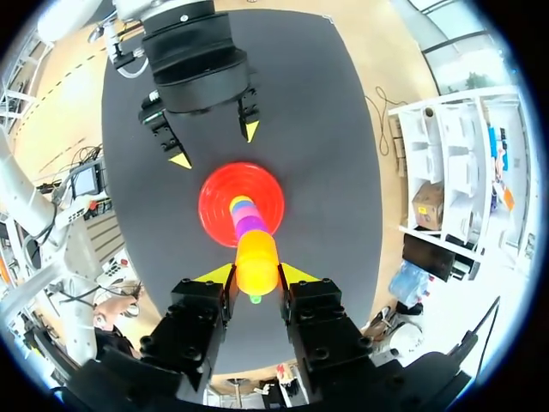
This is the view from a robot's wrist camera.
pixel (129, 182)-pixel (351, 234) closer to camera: pixel (129, 182)
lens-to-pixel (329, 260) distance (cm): 42.1
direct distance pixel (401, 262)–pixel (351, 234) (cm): 171.8
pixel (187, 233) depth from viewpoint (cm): 35.6
